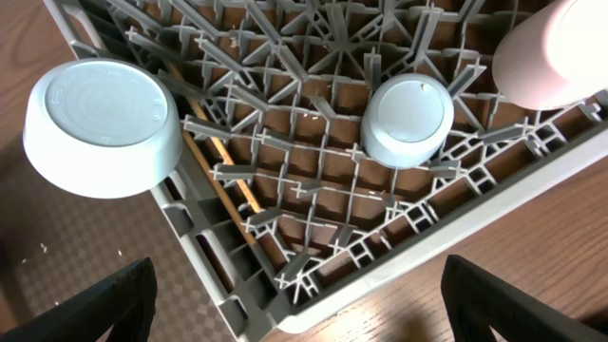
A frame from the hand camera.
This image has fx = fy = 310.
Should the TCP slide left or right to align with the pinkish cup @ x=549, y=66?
Right.
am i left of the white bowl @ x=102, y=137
No.
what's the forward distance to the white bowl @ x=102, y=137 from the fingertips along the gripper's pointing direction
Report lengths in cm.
13.9 cm.
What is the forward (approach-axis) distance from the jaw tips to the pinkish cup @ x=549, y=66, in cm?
11.8 cm.
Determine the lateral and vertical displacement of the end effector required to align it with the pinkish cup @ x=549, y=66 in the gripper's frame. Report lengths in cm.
Right by 14.6 cm, then up by 5.2 cm.
